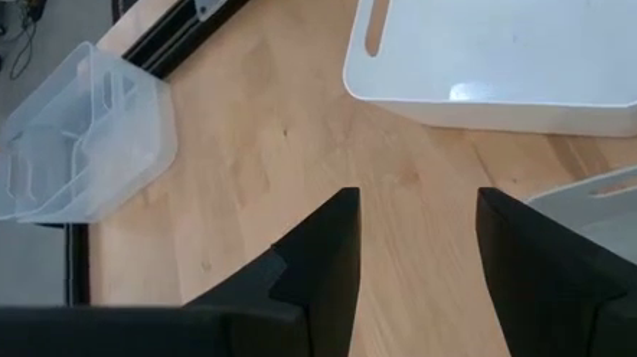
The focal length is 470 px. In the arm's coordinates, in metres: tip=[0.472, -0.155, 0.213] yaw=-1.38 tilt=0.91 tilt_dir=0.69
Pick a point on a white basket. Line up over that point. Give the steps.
White basket: at (532, 23)
Going straight down, the gripper lands at: (584, 283)
Gap right in the image ≈ -0.003 m
Gap up in the image ≈ 0.177 m
Image right, in the arm's axes = (cos(yaw), sin(yaw)) = (cos(-1.38), sin(-1.38)) = (0.190, -0.982)
Image up, in the arm's axes = (-sin(yaw), cos(yaw)) = (0.982, 0.190)
Move = gap right · image right + gap up · image up = -0.003 · (0.190, -0.982) + 0.177 · (0.982, 0.190) = (0.173, 0.037) m
New position = tip + move = (0.472, -0.155) + (0.173, 0.037) = (0.645, -0.118) m
Distance to move = √(0.173² + 0.037²) = 0.177 m
Lined up to begin with (within 0.02 m)? 0.177 ≥ 0.02, so no
